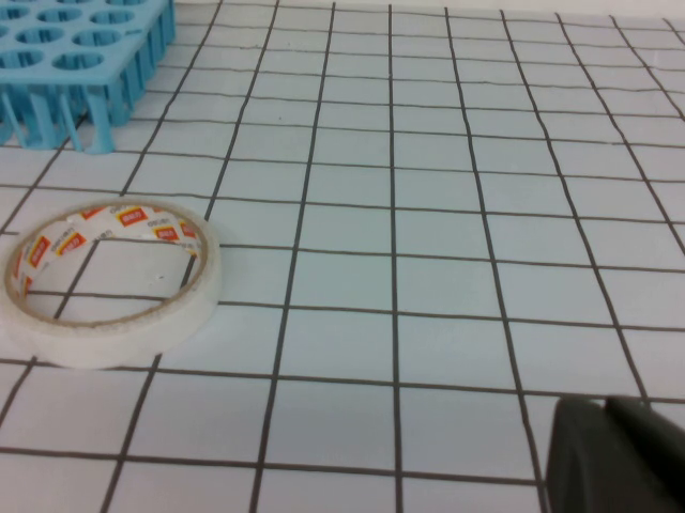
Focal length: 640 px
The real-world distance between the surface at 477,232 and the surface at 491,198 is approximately 3.4cm.
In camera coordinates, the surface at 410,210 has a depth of 34.8cm.
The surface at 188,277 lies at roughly 30.1cm from the camera.
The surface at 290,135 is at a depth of 40.2cm.
